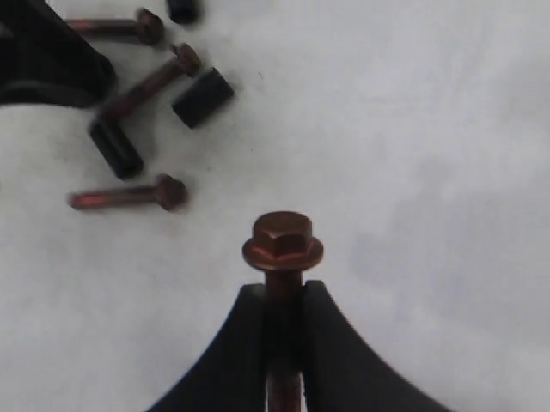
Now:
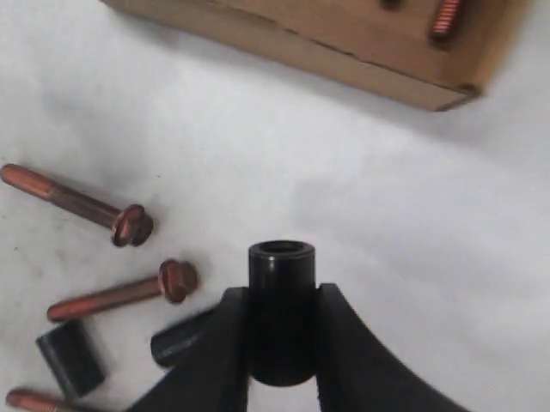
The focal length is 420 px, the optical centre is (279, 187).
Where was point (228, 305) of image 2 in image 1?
on the gripper
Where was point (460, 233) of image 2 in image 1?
out of view
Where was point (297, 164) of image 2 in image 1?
out of view
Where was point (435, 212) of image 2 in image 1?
out of view
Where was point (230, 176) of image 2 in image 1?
out of view
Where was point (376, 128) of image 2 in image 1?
out of view
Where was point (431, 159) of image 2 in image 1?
out of view
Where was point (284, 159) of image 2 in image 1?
out of view
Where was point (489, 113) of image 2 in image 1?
out of view
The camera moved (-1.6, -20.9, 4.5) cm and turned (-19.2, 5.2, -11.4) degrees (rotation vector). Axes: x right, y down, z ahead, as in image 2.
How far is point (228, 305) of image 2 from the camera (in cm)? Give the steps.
In image 1: it moves with the camera, so can't triangulate
Depth ≈ 10.3 cm
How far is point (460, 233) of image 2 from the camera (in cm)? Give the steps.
In image 1: out of view, so can't triangulate
Depth ≈ 16.1 cm
